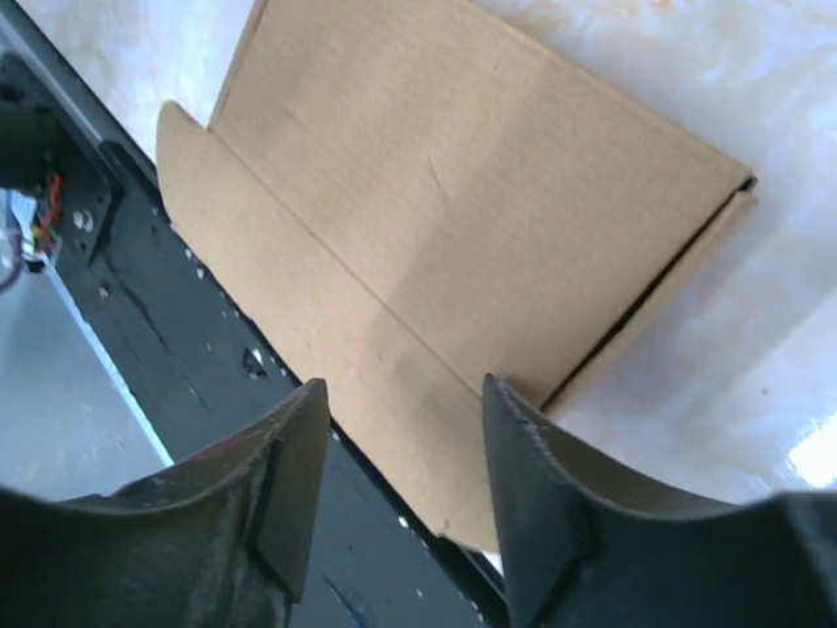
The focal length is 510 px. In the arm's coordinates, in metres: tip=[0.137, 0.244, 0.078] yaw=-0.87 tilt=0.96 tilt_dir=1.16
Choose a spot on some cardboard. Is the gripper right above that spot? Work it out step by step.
Cardboard: at (428, 203)
Going straight down, the gripper lands at: (440, 378)
Error right in the picture ≈ -0.003 m
Error up in the picture ≈ 0.056 m
Picture right, in the arm's axes = (cos(yaw), sin(yaw)) = (cos(-0.87), sin(-0.87)) = (0.645, -0.764)
Picture up, in the arm's axes = (-sin(yaw), cos(yaw)) = (0.764, 0.645)
Move = error right × picture right + error up × picture up = -0.003 × (0.645, -0.764) + 0.056 × (0.764, 0.645) = (0.041, 0.038) m
Goal = tip + move = (0.137, 0.244) + (0.041, 0.038) = (0.178, 0.282) m
Distance to move = √(0.041² + 0.038²) = 0.056 m
Lined up (within 0.02 m)? 0.056 ≥ 0.02, so no
